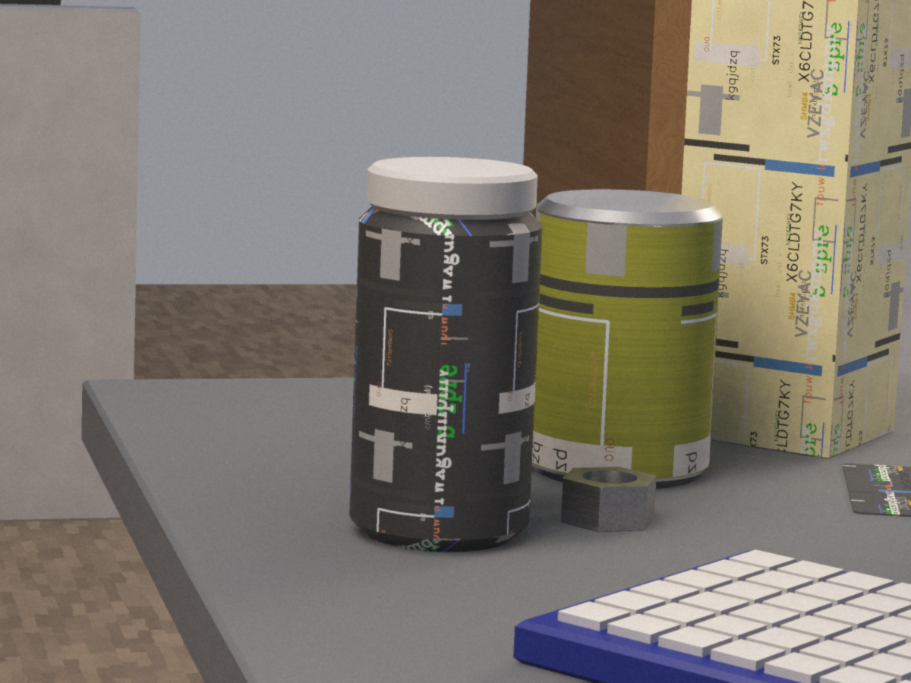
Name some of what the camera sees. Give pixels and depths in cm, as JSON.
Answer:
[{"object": "can", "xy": [626, 333], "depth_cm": 112.0}, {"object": "jar", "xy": [446, 354], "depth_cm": 101.0}]

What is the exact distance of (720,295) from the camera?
1.219 m

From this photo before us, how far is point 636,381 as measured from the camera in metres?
1.124

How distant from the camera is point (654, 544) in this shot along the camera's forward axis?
105.2 centimetres

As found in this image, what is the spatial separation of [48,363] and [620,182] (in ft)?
3.327

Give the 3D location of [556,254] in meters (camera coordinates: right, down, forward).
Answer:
(0.040, -0.034, 1.129)

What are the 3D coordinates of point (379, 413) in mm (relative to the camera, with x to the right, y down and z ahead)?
(-27, 26, 1023)

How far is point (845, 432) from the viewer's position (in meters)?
1.215

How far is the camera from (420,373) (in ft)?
3.322

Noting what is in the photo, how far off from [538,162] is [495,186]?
3.706m

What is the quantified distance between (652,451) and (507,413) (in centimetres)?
12.4

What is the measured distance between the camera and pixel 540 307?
1.141m

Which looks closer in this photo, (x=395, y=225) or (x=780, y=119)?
(x=395, y=225)

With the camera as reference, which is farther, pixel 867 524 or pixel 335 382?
pixel 335 382

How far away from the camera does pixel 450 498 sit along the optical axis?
40.14 inches

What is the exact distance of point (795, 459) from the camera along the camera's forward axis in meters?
1.202

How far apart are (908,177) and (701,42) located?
111 millimetres

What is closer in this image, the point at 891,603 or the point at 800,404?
the point at 891,603
